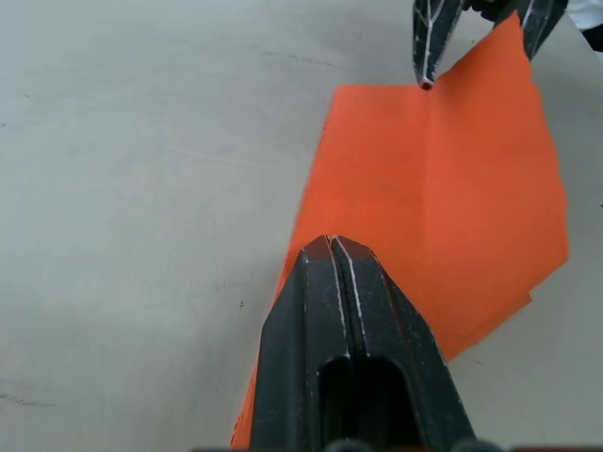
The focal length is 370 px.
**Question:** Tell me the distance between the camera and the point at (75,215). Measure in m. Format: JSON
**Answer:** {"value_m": 0.116}

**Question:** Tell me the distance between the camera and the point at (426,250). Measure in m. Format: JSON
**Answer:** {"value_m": 0.101}

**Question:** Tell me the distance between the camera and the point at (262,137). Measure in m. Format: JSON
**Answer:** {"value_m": 0.147}

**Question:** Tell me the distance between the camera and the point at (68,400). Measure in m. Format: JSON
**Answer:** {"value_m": 0.083}

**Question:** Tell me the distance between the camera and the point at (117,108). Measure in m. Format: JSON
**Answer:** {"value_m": 0.149}

